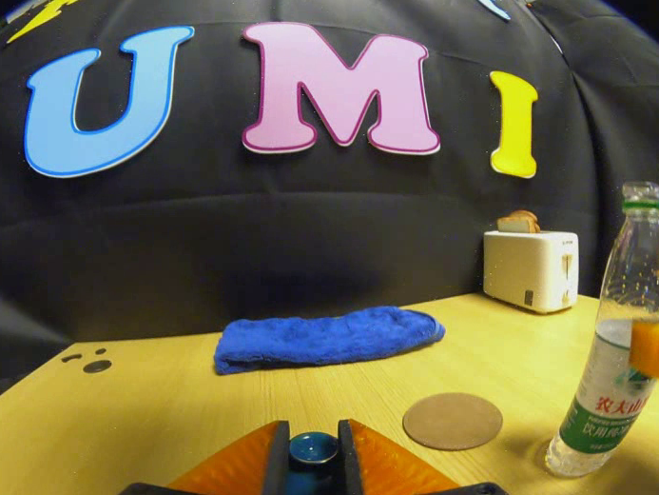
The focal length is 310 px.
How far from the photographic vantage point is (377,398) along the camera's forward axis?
28.2 cm

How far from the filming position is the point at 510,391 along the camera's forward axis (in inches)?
9.69

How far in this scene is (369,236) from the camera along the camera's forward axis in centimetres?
52.9

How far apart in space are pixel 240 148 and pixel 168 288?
0.932 feet

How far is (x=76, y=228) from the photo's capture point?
0.376 m

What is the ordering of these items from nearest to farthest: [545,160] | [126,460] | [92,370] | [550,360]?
[126,460]
[550,360]
[92,370]
[545,160]

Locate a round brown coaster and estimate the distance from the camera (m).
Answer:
(452, 421), 0.214 m

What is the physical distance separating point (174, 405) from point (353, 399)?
20.4cm

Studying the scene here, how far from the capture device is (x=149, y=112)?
0.359 metres

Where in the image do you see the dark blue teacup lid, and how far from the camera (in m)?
(311, 455), 0.098 m

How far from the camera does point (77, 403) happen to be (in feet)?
0.783

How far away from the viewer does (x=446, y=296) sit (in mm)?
625

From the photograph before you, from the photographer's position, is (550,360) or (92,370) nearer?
(550,360)

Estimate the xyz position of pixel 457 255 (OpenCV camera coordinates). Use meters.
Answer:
(0.263, 0.013, 0.595)

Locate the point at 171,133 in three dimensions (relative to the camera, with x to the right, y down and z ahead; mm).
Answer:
(-230, -202, 390)

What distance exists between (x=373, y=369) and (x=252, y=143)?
398 millimetres

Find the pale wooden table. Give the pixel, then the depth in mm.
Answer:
(155, 410), 256 mm

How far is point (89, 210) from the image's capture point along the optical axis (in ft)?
1.234

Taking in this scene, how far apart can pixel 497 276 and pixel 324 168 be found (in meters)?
0.426

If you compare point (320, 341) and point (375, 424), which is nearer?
point (375, 424)
